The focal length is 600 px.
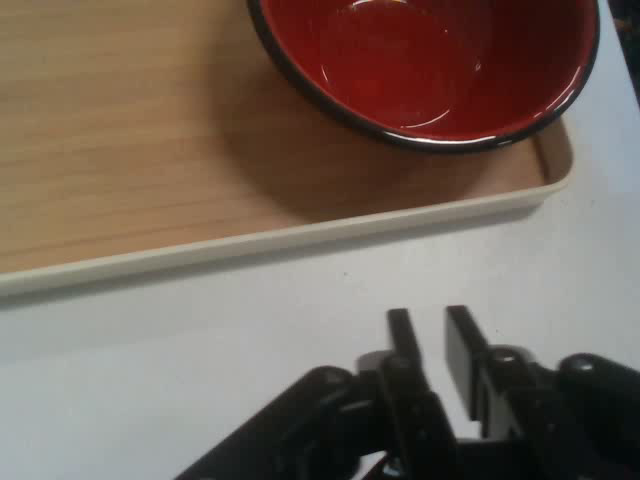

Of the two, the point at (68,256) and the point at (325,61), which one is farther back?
The point at (325,61).

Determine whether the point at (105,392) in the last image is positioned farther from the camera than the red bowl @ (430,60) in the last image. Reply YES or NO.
NO.

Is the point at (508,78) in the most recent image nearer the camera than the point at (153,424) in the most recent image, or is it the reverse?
The point at (153,424) in the most recent image.

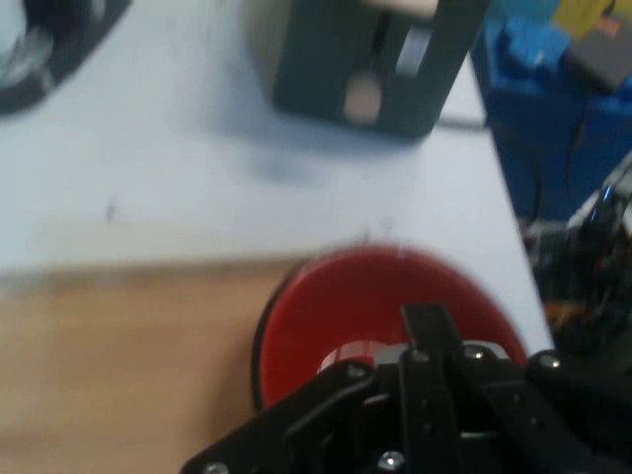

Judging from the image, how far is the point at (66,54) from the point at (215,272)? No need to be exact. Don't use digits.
Twenty-one centimetres.

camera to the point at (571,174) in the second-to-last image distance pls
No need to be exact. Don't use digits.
Twenty-nine centimetres.

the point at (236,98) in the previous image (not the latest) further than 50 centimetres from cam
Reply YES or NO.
NO.

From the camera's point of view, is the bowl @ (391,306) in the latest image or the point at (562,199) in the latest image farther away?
The point at (562,199) in the latest image.

